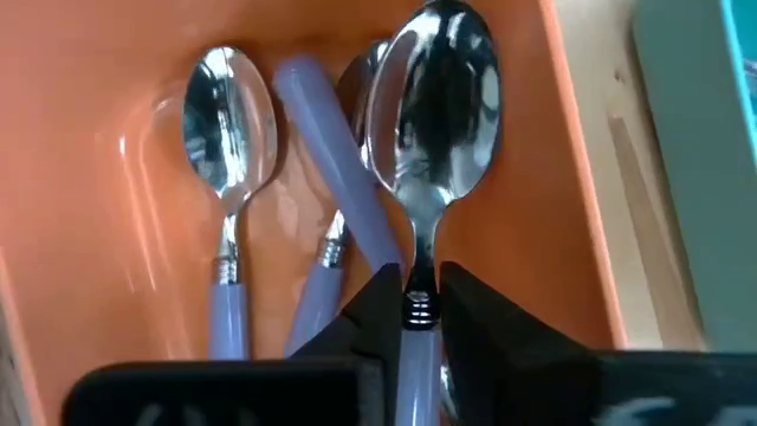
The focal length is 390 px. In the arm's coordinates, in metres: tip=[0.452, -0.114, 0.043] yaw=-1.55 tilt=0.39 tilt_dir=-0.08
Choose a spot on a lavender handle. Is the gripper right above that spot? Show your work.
Lavender handle: at (419, 376)
Where the gripper would land: (423, 279)
Error right in the picture ≈ -0.001 m
Error up in the picture ≈ -0.027 m
Picture right, in the arm's axes = (cos(yaw), sin(yaw)) = (cos(-1.55), sin(-1.55)) = (0.021, -1.000)
Picture up, in the arm's axes = (-sin(yaw), cos(yaw)) = (1.000, 0.021)
Move = error right * picture right + error up * picture up = -0.001 * (0.021, -1.000) + (-0.027) * (1.000, 0.021) = (-0.027, 0.000) m
Goal = tip + move = (0.452, -0.114) + (-0.027, 0.000) = (0.425, -0.114) m
Length of the move = sqrt((-0.027)^2 + 0.000^2) = 0.027 m
Lined up (within 0.02 m)? 0.027 >= 0.02, so no
